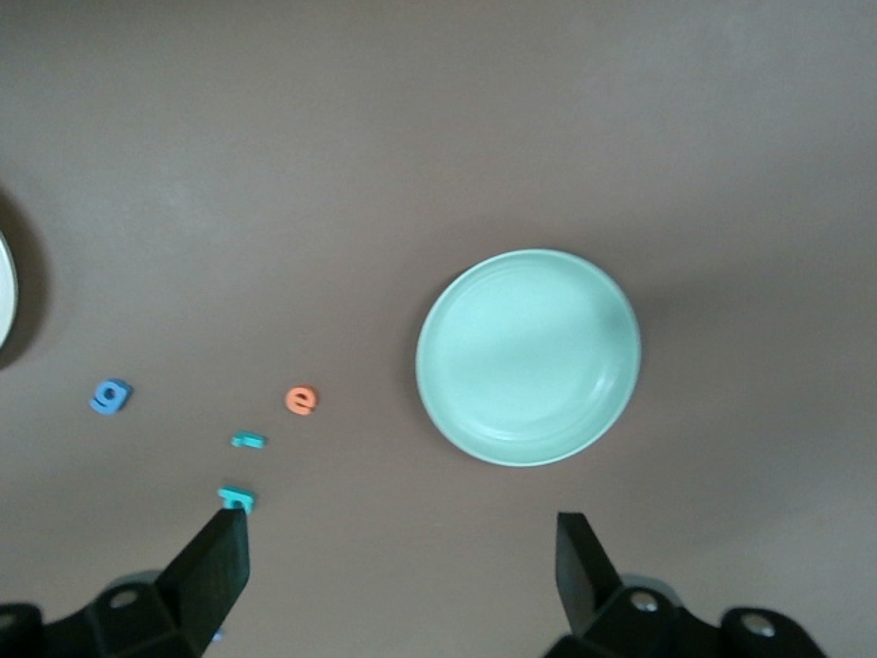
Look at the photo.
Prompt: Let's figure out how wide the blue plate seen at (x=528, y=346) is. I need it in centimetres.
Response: 19.9 centimetres

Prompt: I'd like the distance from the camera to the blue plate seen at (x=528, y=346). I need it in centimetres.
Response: 48.6 centimetres

